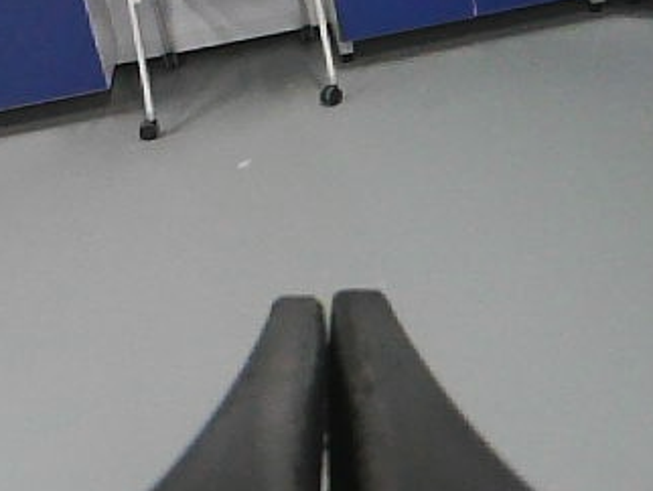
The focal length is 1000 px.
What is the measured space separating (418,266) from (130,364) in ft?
1.765

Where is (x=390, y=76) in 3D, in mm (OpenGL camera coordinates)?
(172, 452, -2643)

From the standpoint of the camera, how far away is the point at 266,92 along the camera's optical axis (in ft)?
8.803

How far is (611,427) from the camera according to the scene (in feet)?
4.799

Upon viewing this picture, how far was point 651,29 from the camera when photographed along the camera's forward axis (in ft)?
8.557

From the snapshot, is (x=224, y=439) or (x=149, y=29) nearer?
(x=224, y=439)

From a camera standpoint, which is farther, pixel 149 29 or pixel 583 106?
pixel 149 29

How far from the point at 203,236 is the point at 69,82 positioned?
33.70 inches

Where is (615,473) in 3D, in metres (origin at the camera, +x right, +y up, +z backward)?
(0.384, -0.299, -1.392)

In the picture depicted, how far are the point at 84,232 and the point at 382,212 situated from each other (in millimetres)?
652

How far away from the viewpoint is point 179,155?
242.3 centimetres

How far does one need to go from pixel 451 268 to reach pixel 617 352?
358 mm

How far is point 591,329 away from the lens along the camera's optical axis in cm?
163.5

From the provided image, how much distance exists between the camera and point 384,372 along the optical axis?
0.321 feet

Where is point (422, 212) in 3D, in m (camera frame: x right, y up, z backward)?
(0.193, 0.067, -2.011)

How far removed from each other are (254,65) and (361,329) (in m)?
2.823

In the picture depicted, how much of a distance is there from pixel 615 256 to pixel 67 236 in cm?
113.3

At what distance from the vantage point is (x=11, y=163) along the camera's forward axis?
100.34 inches

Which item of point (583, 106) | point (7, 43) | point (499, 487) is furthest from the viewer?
point (7, 43)

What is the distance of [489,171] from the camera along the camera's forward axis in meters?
2.114

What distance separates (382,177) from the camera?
216.5 cm

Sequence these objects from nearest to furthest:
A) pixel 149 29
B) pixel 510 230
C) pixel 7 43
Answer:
pixel 510 230 → pixel 7 43 → pixel 149 29

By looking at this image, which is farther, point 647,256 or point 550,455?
point 647,256
